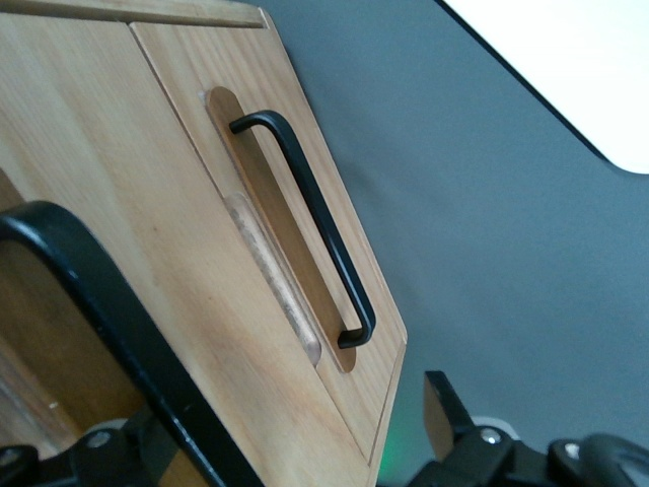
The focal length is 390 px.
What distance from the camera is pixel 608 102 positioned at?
0.880 feet

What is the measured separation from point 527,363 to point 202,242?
350mm

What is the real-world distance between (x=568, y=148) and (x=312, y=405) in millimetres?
261

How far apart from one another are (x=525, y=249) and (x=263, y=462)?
271 mm

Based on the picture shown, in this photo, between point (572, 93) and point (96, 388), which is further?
point (572, 93)

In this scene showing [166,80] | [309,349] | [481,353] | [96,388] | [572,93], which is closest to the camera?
[96,388]

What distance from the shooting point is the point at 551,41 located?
264 millimetres

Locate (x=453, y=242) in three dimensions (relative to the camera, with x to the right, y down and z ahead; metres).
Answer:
(0.114, -0.001, 0.357)

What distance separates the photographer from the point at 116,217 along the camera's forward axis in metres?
0.15

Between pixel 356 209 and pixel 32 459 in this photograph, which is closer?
pixel 32 459

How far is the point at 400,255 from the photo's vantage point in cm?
38.1

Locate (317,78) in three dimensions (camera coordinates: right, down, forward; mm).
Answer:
(-10, -140, 330)

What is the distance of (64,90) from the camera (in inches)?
5.80

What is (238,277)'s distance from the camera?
0.21 metres

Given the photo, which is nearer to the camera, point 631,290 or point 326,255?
point 326,255

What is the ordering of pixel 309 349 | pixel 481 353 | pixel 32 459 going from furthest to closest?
pixel 481 353, pixel 309 349, pixel 32 459

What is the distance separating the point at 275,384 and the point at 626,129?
291mm

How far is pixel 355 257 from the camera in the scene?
351mm

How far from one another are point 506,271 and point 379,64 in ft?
0.69

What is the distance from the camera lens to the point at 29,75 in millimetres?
138

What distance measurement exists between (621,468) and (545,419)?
39.6cm

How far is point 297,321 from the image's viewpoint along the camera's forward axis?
0.804 feet

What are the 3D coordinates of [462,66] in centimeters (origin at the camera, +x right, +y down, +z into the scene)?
(10.0, -13.3, 29.0)
